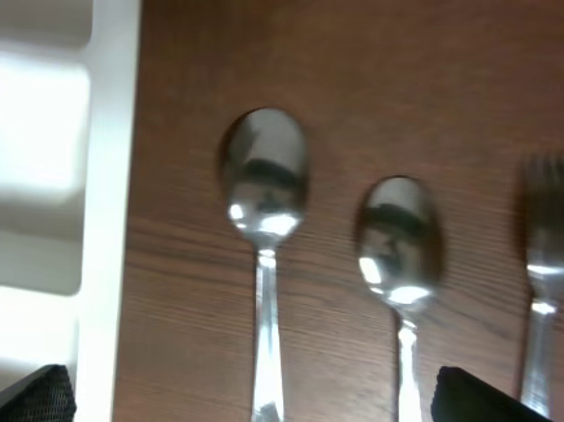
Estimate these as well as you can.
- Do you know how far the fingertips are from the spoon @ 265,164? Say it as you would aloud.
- five inches
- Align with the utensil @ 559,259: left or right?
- right
